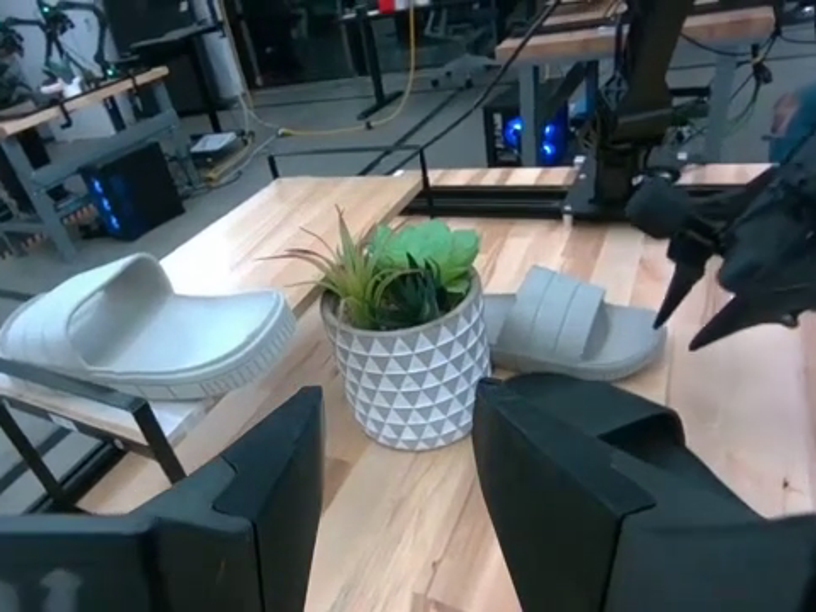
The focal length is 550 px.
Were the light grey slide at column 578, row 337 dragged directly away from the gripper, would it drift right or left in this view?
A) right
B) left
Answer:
A
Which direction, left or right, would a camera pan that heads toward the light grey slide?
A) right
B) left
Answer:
A
